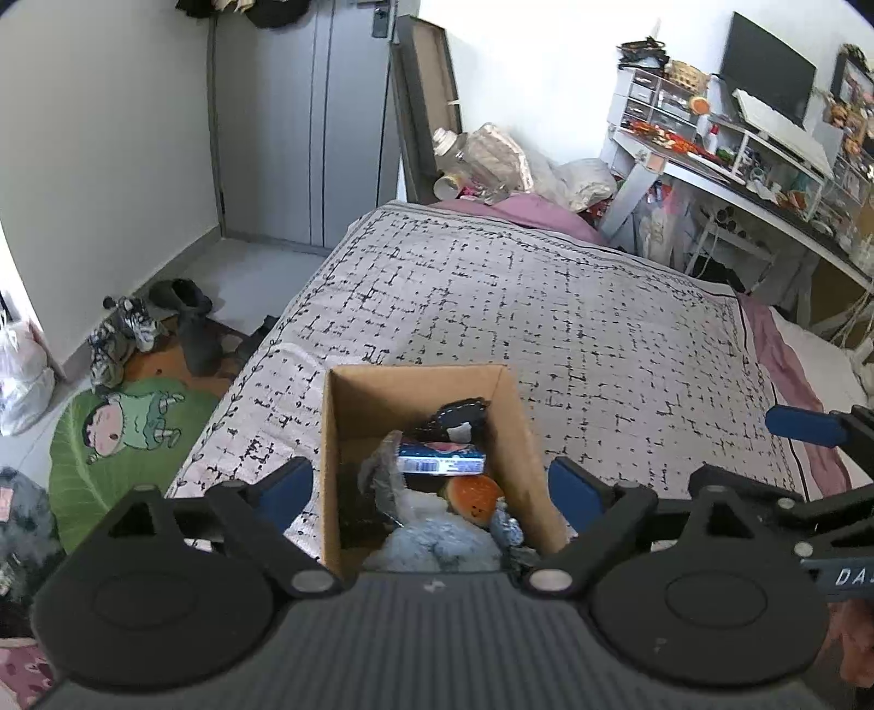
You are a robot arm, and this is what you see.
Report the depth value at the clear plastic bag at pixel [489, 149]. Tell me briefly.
Roughly 0.873 meters from the viewpoint.
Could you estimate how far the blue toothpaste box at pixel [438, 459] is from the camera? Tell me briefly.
0.324 meters, roughly.
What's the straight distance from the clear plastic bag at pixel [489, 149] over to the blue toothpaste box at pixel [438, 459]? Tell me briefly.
approx 0.818 meters
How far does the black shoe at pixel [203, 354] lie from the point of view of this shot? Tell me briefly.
Approximately 1.002 meters.
